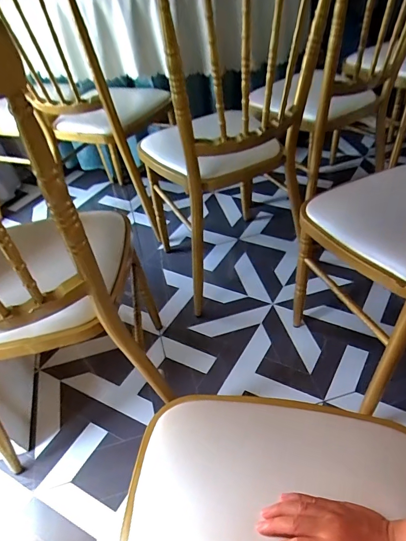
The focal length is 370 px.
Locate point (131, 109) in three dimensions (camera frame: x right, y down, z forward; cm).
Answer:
(-29.6, -67.0, 176.0)

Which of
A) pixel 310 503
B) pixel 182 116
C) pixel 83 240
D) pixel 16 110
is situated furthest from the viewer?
pixel 182 116

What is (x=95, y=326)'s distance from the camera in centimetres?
74.6

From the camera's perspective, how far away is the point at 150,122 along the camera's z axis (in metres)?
1.69

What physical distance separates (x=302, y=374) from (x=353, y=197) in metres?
0.50

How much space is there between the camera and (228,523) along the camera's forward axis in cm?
44.2

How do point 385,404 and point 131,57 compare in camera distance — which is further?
point 131,57

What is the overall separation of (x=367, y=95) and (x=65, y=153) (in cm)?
138.5

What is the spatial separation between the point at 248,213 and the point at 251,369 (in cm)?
78.0

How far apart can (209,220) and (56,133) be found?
661 mm

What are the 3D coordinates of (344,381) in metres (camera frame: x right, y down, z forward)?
(0.412, 0.321, 1.014)

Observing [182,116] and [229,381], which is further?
[229,381]

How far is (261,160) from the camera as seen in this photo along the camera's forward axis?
1072 millimetres

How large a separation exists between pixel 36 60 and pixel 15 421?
109.0 centimetres

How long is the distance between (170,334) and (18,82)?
903 millimetres

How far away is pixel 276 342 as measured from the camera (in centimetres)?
113.5

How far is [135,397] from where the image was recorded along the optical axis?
3.481 feet

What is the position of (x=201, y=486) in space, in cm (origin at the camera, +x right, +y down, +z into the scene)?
(-0.2, 29.7, 47.4)

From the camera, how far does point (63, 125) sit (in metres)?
1.46

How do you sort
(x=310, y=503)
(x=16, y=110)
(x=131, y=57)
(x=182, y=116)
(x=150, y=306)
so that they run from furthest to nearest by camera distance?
(x=131, y=57) → (x=150, y=306) → (x=182, y=116) → (x=16, y=110) → (x=310, y=503)

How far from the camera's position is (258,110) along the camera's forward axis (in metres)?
1.35

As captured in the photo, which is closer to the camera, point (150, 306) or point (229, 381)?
point (229, 381)

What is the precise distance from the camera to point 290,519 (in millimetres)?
375
